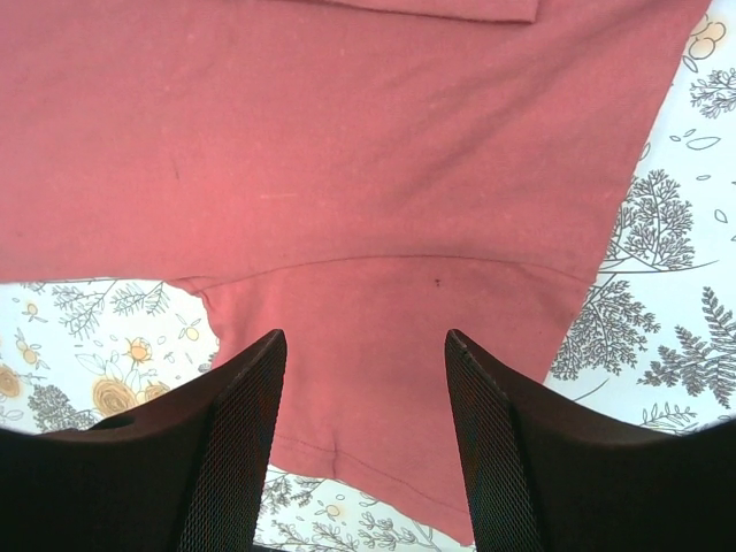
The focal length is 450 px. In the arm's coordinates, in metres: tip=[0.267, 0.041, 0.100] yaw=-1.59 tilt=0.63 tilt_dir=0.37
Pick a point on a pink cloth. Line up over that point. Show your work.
Pink cloth: at (366, 183)
Spot straight below the gripper: (413, 270)
Gap right in the image: about -0.024 m
Gap up in the image: about 0.044 m
Image right, in the arm's axes = (cos(yaw), sin(yaw)) = (cos(-1.59), sin(-1.59)) = (-0.019, -1.000)
Image up, in the arm's axes = (-sin(yaw), cos(yaw)) = (1.000, -0.019)
Move = gap right * image right + gap up * image up = -0.024 * (-0.019, -1.000) + 0.044 * (1.000, -0.019) = (0.044, 0.023) m
New position = tip + move = (0.267, 0.041) + (0.044, 0.023) = (0.311, 0.064) m
Length of the move = sqrt(0.044^2 + 0.023^2) = 0.050 m
Lined up before the move (within 0.02 m)? 0.050 >= 0.02, so no
